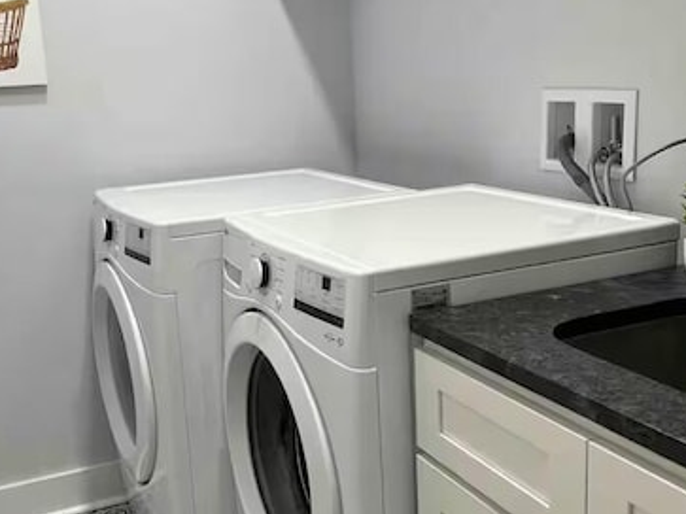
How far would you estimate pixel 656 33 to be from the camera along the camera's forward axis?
166 cm

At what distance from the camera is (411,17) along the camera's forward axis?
2412 millimetres

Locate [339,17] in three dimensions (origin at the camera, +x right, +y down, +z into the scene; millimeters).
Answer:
(-12, -717, 2689)

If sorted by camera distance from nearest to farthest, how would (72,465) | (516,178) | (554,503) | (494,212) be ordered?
(554,503) < (494,212) < (516,178) < (72,465)

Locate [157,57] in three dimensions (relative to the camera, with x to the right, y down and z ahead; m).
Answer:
(-0.51, -0.55, 2.47)

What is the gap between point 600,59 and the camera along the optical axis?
5.93 feet

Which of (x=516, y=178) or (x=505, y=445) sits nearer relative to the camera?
(x=505, y=445)

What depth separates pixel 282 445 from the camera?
1854 millimetres

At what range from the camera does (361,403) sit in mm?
1348

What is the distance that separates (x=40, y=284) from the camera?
2.44m

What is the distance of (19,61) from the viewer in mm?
2298

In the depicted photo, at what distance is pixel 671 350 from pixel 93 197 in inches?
62.9

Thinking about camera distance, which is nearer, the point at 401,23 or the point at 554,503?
the point at 554,503

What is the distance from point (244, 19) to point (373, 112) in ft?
1.51

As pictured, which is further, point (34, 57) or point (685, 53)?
point (34, 57)

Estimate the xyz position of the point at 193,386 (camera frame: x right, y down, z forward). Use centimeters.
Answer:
(-32, 28, 193)

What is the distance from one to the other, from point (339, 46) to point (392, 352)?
156cm

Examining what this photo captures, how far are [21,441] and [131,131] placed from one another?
36.7 inches

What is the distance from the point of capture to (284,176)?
2.54 m

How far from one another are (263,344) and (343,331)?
0.92 ft

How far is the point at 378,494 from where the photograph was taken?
1.40 m

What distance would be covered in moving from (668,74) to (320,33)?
1254 millimetres

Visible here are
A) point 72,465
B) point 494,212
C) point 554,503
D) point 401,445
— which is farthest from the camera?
point 72,465
